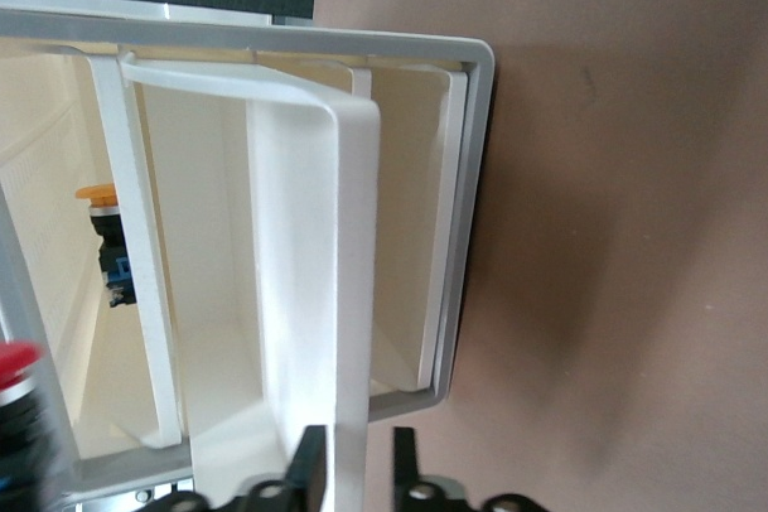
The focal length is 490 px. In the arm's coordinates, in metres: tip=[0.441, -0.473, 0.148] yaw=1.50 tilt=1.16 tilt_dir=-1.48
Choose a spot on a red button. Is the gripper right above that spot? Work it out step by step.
Red button: at (3, 358)
Where the gripper would land: (356, 472)
Error right in the picture ≈ -0.169 m
Error up in the picture ≈ 0.005 m
Picture right, in the arm's axes = (cos(yaw), sin(yaw)) = (cos(1.50), sin(1.50)) = (0.071, 0.997)
Picture up, in the arm's axes = (-sin(yaw), cos(yaw)) = (-0.997, 0.071)
Move = error right × picture right + error up × picture up = -0.169 × (0.071, 0.997) + 0.005 × (-0.997, 0.071) = (-0.017, -0.168) m
Goal = tip + move = (0.441, -0.473) + (-0.017, -0.168) = (0.424, -0.641) m
Distance to move = √((-0.017)² + (-0.168)²) = 0.169 m
Lined up (within 0.02 m)? 0.169 ≥ 0.02, so no
